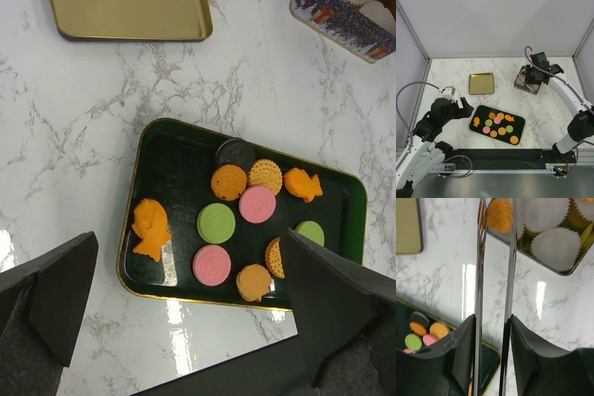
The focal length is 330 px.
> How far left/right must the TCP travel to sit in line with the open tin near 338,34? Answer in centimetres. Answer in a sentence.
I'd say 21.1 centimeters right.
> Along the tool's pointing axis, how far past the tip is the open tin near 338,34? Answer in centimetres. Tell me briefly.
About 38.5 centimeters.
